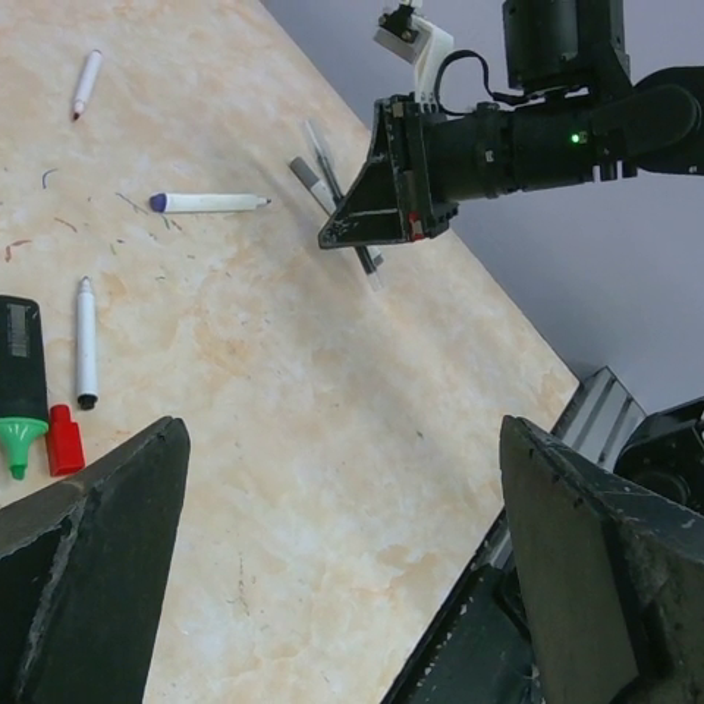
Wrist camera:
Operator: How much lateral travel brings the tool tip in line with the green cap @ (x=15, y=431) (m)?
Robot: It comes to 0.147 m to the left.
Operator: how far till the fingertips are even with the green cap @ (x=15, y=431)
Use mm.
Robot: Roughly 73 mm.
